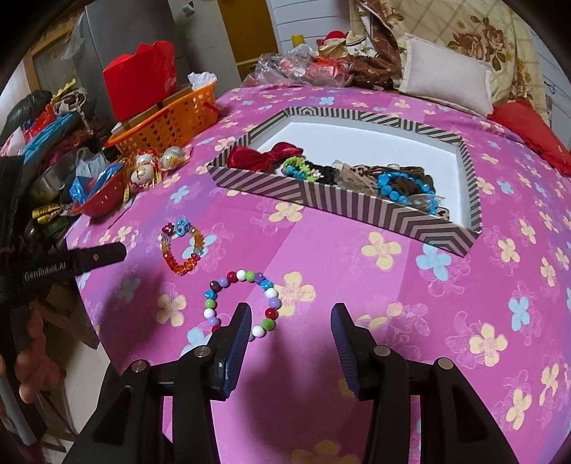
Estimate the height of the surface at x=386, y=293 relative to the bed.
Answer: 0.0 centimeters
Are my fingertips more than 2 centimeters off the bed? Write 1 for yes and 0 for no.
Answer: 1
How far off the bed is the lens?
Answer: 16.2 centimeters
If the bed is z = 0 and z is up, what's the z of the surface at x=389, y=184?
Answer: 3.1 centimeters
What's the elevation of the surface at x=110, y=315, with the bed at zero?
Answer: 0.0 centimeters
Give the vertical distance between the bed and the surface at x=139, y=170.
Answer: 4.0 centimeters
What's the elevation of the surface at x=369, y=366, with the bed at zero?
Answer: 7.6 centimeters
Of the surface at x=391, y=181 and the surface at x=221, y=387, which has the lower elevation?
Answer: the surface at x=391, y=181
